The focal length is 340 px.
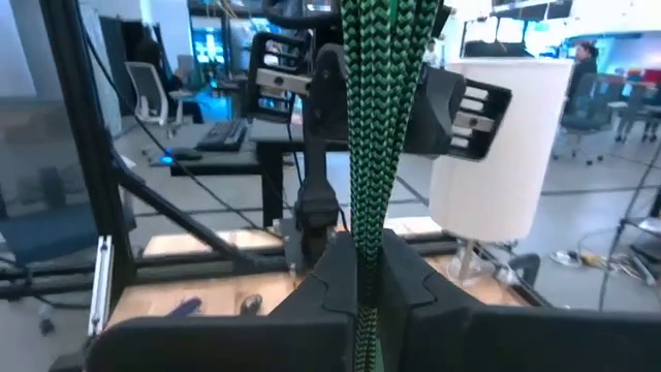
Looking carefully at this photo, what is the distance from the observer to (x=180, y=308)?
55.7 cm

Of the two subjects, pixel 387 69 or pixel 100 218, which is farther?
pixel 100 218

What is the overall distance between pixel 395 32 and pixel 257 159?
1.111 m

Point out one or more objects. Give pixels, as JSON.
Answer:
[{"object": "green braided cable", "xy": [368, 155]}]

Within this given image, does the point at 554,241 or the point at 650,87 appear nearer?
the point at 554,241

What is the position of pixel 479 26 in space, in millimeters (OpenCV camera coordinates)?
(1988, -2114, 4351)

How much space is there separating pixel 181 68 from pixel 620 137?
21.770 feet

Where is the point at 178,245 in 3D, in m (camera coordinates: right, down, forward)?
(-0.329, 0.126, 0.733)

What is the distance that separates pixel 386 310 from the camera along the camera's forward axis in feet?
0.250

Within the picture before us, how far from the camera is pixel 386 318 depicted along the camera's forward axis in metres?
0.076

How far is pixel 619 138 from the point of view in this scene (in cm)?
513.3

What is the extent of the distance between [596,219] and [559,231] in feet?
1.764

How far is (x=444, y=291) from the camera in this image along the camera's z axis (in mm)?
66

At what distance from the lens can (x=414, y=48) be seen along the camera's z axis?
2.82 inches

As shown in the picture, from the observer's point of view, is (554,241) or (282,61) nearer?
(282,61)

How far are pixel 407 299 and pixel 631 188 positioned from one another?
4.809 m

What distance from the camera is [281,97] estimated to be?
235mm

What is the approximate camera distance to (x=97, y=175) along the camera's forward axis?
529 millimetres
